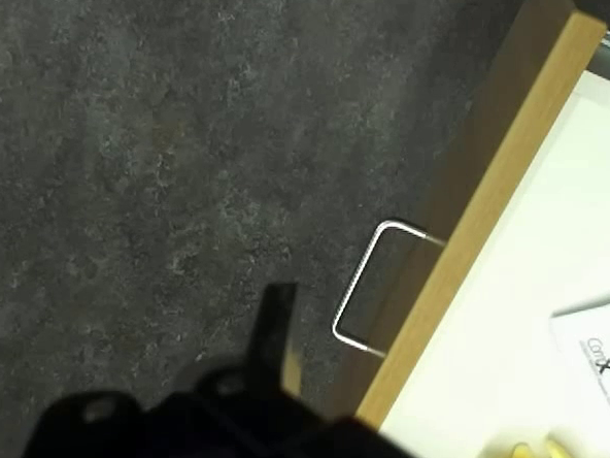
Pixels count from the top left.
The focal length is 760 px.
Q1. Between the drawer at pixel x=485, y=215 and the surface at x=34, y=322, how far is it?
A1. 1.47 m or so.

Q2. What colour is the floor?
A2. Dark grey

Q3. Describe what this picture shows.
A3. A view from above shows an open wooden drawer with a metal handle and a white inside holding a white item with printed text and something yellow, over a dark grey floor, with a blurry black gripper at the bottom.

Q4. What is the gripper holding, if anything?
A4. Nothing visible

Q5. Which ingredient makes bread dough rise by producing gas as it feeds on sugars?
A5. Yeast

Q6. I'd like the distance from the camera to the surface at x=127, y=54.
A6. Approximately 1.32 m.

